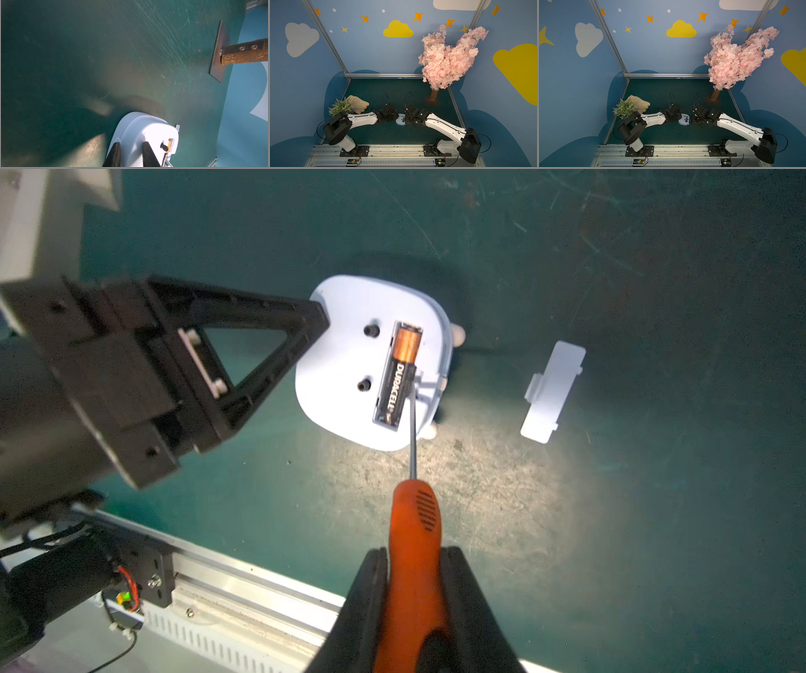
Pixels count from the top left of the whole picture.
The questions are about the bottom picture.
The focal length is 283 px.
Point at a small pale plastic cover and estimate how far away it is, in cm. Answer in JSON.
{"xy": [551, 392], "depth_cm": 17.1}
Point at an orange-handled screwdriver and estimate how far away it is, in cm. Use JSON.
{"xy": [414, 514], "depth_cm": 9.2}
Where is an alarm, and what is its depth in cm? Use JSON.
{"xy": [349, 378], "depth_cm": 17.1}
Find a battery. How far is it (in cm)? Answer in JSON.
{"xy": [399, 372], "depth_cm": 15.9}
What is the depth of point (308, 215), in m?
0.202
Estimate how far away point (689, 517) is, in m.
0.159
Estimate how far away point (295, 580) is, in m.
0.253
